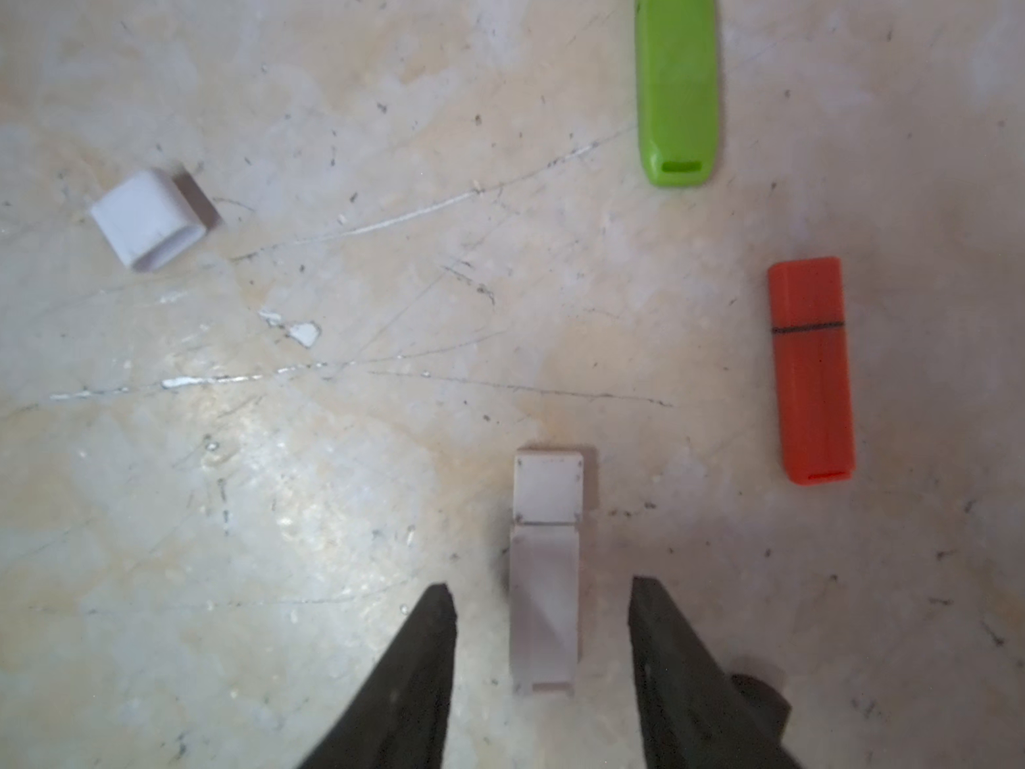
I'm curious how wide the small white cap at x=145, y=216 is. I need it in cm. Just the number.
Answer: 2
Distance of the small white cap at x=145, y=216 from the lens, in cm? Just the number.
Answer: 11
